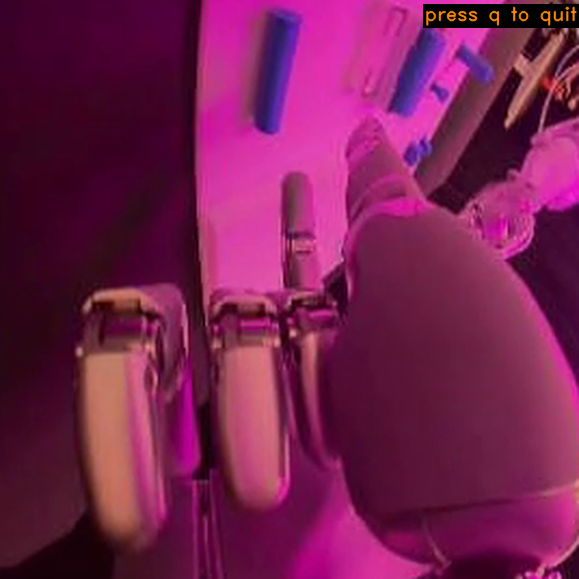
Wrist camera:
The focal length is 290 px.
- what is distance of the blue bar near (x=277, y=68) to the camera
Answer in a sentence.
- The distance between the lens and the blue bar near (x=277, y=68) is 11.6 cm.
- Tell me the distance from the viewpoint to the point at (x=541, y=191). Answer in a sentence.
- As far as I can tell, the point at (x=541, y=191) is 30.4 cm from the camera.
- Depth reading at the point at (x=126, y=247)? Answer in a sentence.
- Along the camera's viewing axis, the point at (x=126, y=247) is 14.8 cm out.
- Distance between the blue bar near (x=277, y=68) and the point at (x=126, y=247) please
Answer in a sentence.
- The distance from the blue bar near (x=277, y=68) to the point at (x=126, y=247) is 10.7 cm.
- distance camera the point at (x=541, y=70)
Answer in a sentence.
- The point at (x=541, y=70) sits 100.1 cm from the camera.
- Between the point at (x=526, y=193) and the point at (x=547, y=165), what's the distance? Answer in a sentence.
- Taking depth into account, the point at (x=526, y=193) and the point at (x=547, y=165) are 5.4 cm apart.
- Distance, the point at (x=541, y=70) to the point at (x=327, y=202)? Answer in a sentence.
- The straight-line distance between the point at (x=541, y=70) and the point at (x=327, y=202) is 174.2 cm.
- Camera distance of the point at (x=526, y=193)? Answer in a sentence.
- The depth at the point at (x=526, y=193) is 31.0 cm.
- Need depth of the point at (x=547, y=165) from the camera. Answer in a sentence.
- The camera sees the point at (x=547, y=165) at a depth of 29.3 cm.
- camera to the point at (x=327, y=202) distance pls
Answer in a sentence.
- As far as I can tell, the point at (x=327, y=202) is 28.0 cm from the camera.
